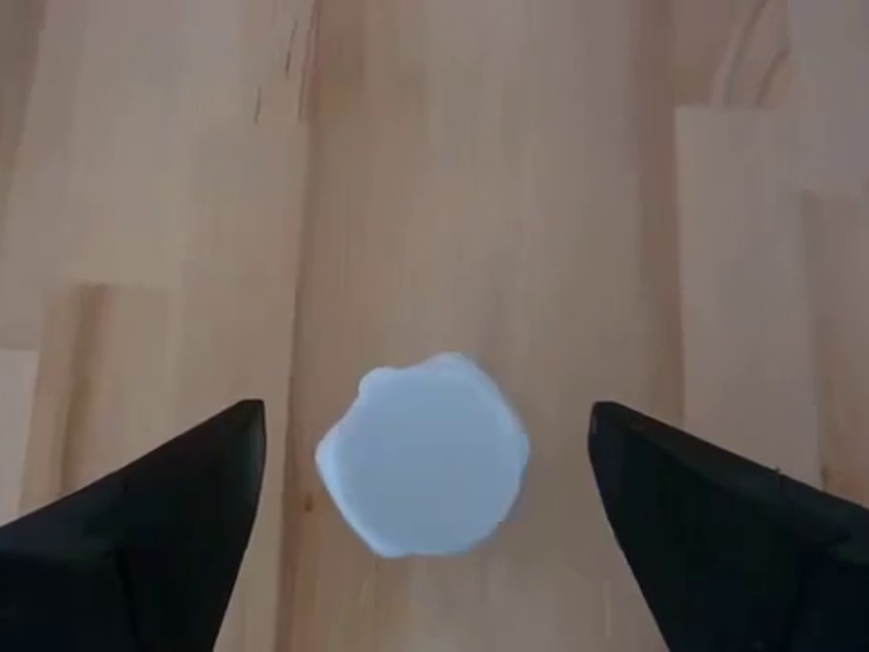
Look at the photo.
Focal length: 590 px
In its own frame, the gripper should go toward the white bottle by 0.003 m left and 0.011 m down.
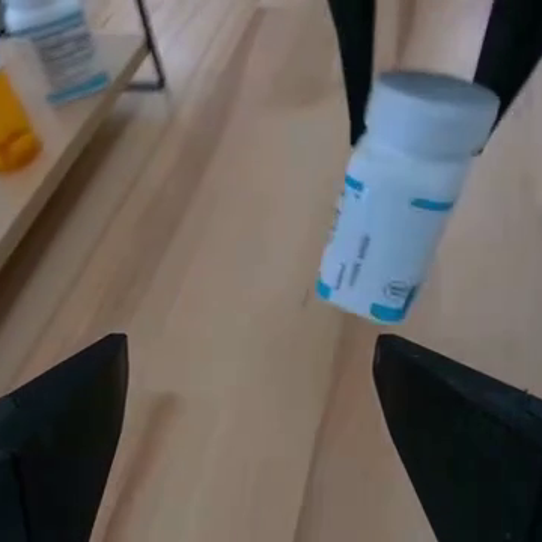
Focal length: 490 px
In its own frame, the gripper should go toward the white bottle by 0.050 m right and 0.025 m up.
